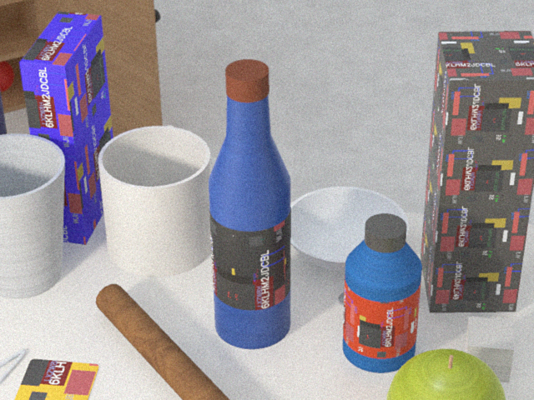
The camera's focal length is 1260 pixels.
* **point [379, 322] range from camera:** 92.0 cm
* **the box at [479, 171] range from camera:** 92.3 cm
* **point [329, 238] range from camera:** 107.7 cm
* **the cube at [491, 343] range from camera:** 92.6 cm
